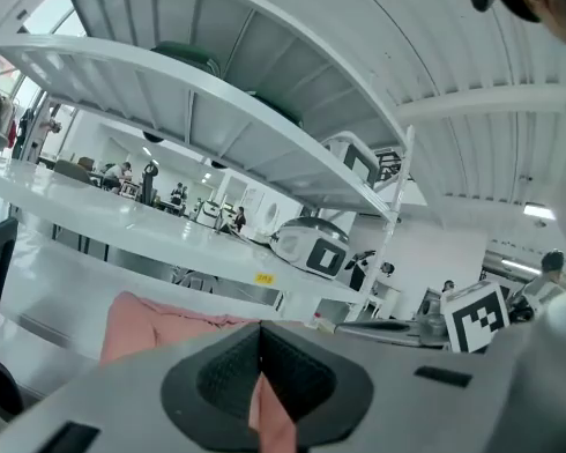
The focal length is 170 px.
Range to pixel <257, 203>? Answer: 433.3 centimeters
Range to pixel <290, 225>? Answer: 87.6 centimeters
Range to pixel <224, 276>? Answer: 42.5 centimeters
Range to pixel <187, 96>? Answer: 37.6 centimeters
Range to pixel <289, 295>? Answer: 123.6 centimeters
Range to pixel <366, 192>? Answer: 66.3 centimeters
